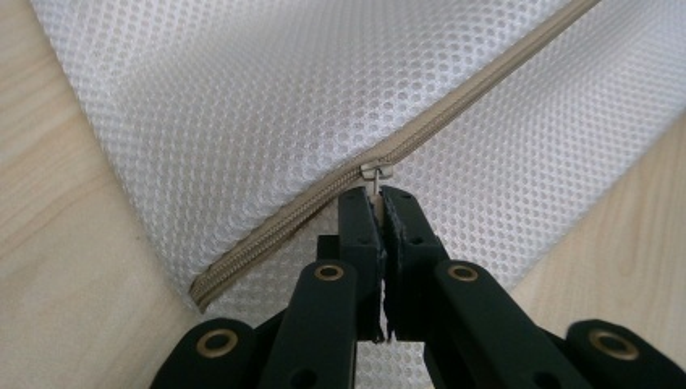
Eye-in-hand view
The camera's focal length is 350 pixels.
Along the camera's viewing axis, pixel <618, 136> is 16.7cm out.
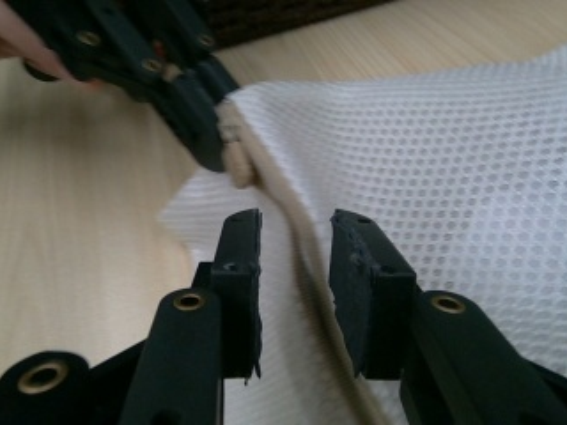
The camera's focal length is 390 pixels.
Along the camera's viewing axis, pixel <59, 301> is 17.4cm out.
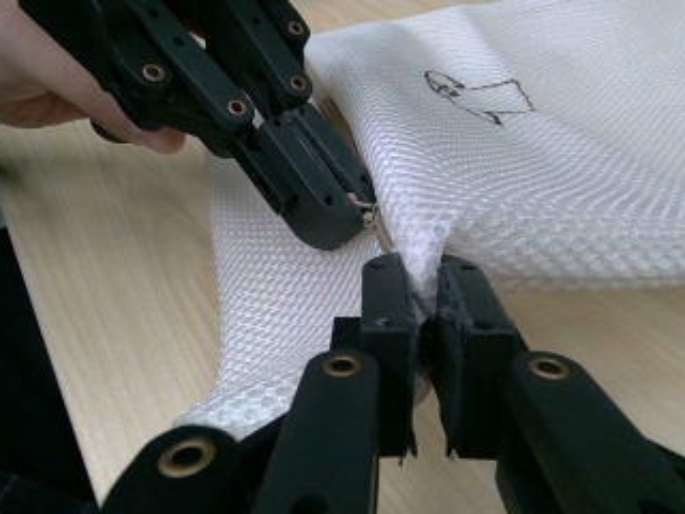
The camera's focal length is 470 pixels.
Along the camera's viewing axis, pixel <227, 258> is 19.9cm out.
